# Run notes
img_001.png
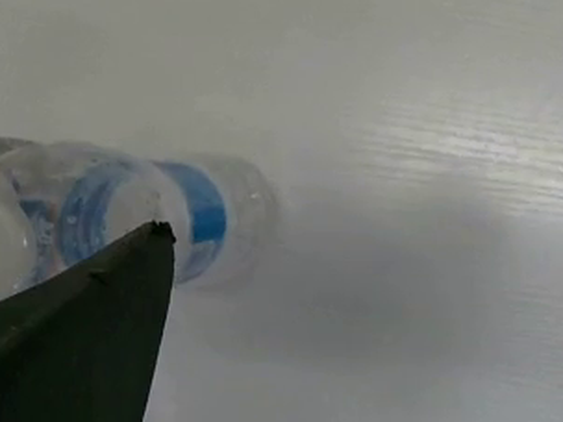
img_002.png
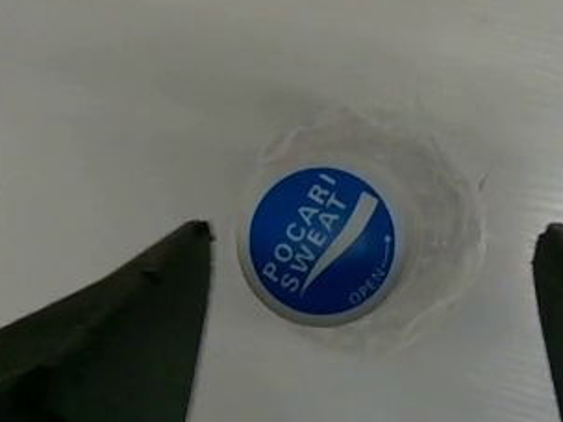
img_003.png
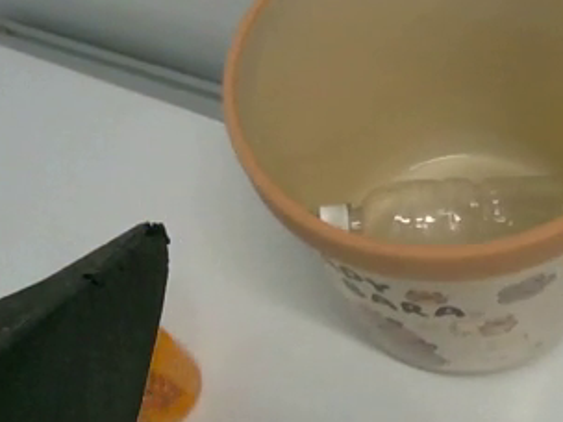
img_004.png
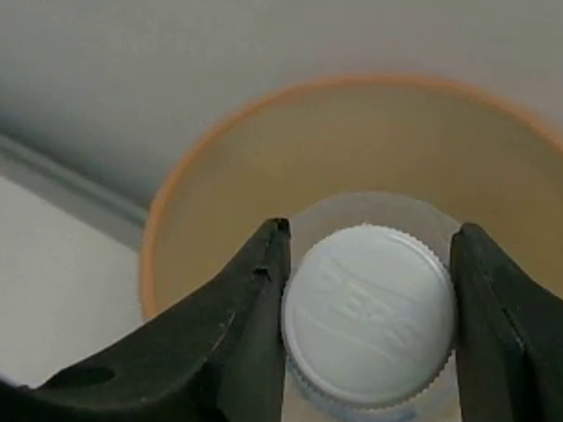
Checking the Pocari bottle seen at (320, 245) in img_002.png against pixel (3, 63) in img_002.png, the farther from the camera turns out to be pixel (3, 63) in img_002.png.
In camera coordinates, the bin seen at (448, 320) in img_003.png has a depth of 40.9 centimeters.
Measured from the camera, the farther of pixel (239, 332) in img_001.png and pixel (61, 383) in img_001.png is pixel (239, 332) in img_001.png.
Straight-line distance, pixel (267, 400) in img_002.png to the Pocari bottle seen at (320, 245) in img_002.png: 23.7 centimeters.
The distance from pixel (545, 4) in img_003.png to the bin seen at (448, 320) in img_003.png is 20.5 centimeters.
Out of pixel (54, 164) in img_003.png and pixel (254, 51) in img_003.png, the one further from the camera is pixel (54, 164) in img_003.png.
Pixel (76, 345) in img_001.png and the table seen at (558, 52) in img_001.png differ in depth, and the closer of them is pixel (76, 345) in img_001.png.
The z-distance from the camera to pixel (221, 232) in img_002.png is 34.6 centimeters.
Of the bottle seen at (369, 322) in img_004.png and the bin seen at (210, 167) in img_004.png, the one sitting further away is the bin.
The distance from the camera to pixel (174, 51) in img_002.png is 34.9 centimeters.
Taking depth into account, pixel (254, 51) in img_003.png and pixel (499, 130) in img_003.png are 22.8 centimeters apart.
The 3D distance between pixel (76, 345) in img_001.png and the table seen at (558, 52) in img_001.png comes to 33.0 centimeters.
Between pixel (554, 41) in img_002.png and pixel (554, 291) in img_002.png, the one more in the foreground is pixel (554, 291) in img_002.png.
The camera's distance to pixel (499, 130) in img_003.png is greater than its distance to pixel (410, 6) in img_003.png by 7.9 centimeters.
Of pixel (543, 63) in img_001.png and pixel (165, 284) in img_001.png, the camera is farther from pixel (543, 63) in img_001.png.
